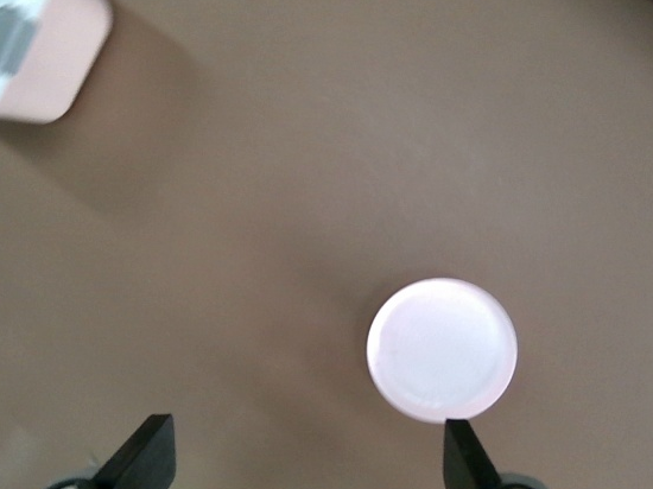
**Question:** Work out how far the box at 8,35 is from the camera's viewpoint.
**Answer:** 48.9 centimeters

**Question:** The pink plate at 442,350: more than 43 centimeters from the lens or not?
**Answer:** Yes

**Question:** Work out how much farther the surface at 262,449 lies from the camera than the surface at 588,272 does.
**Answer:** 9.5 centimeters

